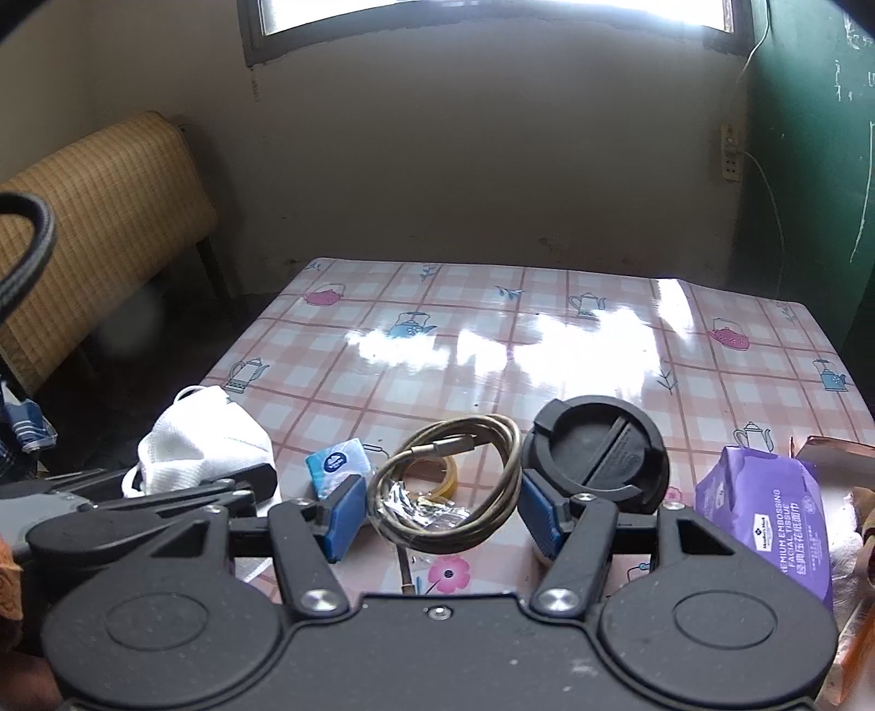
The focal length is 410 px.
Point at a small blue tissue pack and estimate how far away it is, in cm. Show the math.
Location: (342, 460)
Opposite edges: (311, 479), (366, 455)
Apparent size = √((366 - 311)² + (479 - 455)²) = 60 px
Real size ≈ 5.1 cm
Distance from the camera = focal length · real size / apparent size = 410 · 5.1 / 60 = 34.9 cm
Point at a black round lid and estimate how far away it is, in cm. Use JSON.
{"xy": [596, 445], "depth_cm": 20.8}
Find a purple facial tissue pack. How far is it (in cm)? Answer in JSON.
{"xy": [764, 497], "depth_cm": 20.1}
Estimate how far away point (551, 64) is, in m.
0.754
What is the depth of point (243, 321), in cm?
132.7
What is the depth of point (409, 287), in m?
0.575
